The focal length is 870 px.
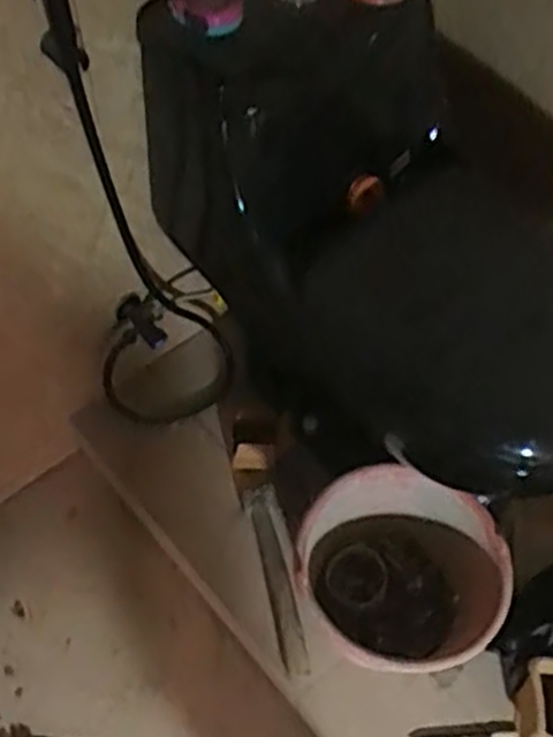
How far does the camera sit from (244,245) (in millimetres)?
1298

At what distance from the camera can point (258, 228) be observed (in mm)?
1241

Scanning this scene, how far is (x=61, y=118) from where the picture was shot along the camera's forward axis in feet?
3.427

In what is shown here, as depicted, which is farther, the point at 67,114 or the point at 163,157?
the point at 163,157

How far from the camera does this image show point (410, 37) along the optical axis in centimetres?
110.4

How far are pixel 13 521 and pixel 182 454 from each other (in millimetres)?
312

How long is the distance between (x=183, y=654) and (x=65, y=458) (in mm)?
384

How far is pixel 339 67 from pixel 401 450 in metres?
0.504

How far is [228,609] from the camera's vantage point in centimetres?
131.2

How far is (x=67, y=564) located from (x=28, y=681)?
19.1cm

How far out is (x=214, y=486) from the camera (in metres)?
1.379

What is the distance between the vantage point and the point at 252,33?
1028 mm

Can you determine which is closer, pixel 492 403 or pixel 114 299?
pixel 492 403

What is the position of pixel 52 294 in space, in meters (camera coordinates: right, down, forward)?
(-0.325, -0.108, 1.249)

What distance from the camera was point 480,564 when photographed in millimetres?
1241

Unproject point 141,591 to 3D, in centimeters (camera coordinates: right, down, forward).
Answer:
(-21.5, 35.5, 134.6)

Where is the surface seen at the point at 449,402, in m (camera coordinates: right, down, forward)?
(0.227, 0.046, 1.163)

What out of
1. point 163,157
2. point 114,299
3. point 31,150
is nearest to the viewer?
point 31,150

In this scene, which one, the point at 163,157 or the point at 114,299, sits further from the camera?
the point at 114,299

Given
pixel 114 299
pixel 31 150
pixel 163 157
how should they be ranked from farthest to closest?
1. pixel 114 299
2. pixel 163 157
3. pixel 31 150

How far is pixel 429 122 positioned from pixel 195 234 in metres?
0.355

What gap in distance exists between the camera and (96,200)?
1.150 meters

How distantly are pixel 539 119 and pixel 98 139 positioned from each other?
0.607 m
